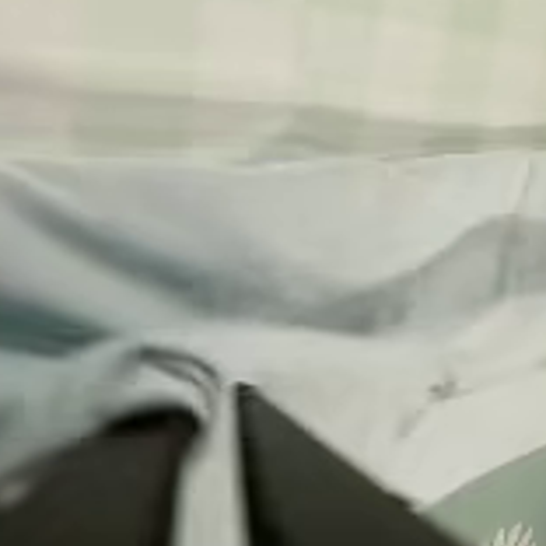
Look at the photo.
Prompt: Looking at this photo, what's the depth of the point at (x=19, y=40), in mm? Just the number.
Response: 199

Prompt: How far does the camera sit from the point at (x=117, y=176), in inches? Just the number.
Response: 9.1

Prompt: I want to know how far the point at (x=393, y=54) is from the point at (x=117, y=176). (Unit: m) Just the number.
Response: 0.120

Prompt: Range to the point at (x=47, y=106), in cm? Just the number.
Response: 20.9

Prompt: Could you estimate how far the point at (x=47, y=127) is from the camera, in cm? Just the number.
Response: 21.1

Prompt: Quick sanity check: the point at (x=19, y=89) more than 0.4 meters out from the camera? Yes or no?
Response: no

